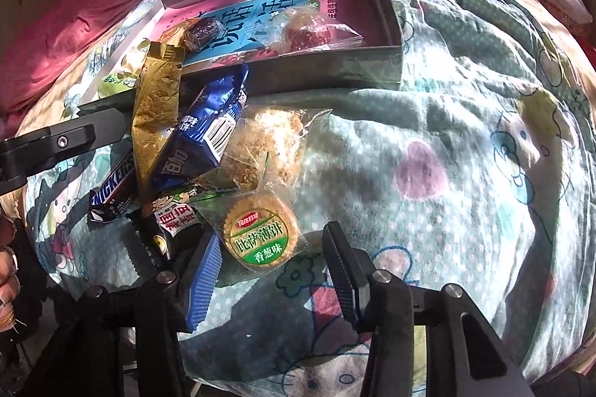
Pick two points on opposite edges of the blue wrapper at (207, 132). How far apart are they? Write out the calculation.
True size ≈ 2.6 cm
Edges: (181, 117), (227, 144)
Size in pixels = √((227 - 181)² + (144 - 117)²) = 53 px
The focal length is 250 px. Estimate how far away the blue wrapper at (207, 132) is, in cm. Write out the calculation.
Distance = focal length × true size / size in pixels = 250 × 2.6 / 53 = 12.3 cm
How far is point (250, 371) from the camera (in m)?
0.10
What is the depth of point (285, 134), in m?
0.14
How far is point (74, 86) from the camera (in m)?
0.28
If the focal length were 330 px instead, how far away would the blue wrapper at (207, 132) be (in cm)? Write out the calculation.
Distance = focal length × true size / size in pixels = 330 × 2.6 / 53 = 16.2 cm
